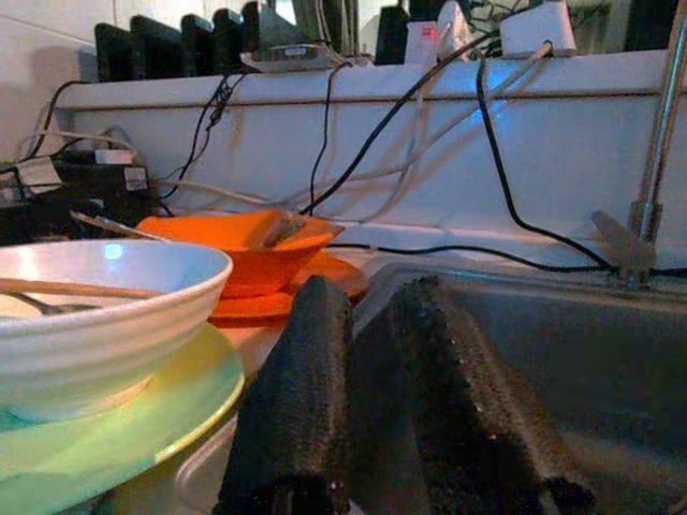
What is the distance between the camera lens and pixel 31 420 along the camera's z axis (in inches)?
7.51

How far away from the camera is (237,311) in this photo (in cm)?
32.7

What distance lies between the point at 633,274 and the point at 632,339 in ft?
0.216

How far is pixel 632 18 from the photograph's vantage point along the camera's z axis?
496 millimetres

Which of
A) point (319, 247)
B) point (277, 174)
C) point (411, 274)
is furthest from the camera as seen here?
point (277, 174)

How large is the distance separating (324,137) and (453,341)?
0.502m

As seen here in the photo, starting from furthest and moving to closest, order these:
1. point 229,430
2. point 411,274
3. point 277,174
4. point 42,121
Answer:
point 42,121 > point 277,174 > point 411,274 > point 229,430

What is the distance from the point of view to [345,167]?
0.559m

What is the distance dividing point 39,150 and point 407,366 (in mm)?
808

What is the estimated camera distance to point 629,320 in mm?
398

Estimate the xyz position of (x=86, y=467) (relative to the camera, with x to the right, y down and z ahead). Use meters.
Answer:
(-0.098, 0.080, 0.162)

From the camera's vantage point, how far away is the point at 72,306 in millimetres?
240

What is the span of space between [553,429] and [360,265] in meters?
0.426

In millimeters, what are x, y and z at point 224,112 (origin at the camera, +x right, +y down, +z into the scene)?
(-173, -206, 619)

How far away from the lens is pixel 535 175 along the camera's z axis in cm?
48.1

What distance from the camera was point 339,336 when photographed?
0.241 ft

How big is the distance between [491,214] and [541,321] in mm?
146

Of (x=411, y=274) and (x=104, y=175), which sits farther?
(x=104, y=175)

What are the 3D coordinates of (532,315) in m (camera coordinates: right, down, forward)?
(0.186, 0.061, 0.425)

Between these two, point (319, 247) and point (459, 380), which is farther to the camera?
point (319, 247)

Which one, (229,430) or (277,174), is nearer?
(229,430)

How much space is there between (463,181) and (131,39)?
58.4cm

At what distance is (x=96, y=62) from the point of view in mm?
783
